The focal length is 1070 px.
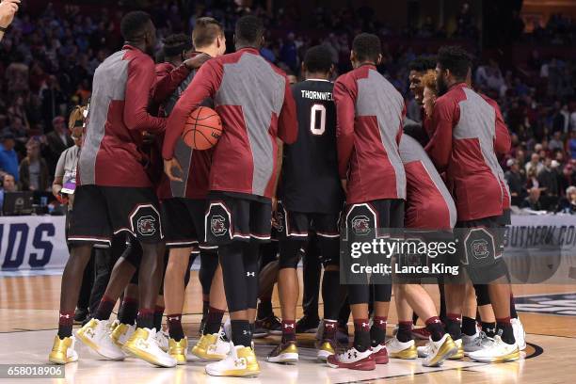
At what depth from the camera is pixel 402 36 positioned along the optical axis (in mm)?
30234

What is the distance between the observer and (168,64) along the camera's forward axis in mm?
7688

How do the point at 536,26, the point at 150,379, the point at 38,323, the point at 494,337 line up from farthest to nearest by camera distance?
1. the point at 536,26
2. the point at 38,323
3. the point at 494,337
4. the point at 150,379

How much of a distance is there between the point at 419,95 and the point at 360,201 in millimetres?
1583

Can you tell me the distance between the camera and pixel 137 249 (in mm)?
7512

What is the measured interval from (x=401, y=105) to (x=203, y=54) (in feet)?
4.62

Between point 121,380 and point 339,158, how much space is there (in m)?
2.05

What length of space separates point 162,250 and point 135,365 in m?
0.78

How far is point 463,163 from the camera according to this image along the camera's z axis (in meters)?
7.62

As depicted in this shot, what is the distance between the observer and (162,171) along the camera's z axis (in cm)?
735

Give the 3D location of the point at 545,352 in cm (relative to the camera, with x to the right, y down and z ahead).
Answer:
(190, 118, 789)

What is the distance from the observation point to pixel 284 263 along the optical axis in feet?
24.2

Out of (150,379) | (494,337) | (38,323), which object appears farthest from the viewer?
(38,323)

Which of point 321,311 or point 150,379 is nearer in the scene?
point 150,379

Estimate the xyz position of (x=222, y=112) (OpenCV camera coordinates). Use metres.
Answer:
(-0.41, -0.50, 6.79)

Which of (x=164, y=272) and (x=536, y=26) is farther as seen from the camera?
(x=536, y=26)

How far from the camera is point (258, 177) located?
6.72m

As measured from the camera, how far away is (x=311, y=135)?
734cm

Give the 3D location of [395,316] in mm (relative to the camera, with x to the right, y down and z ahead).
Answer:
(1026, 1188, 10195)

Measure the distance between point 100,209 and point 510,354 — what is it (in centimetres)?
300

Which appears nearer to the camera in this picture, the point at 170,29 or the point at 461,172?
the point at 461,172

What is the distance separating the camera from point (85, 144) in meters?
7.16

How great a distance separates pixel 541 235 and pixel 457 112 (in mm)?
12143
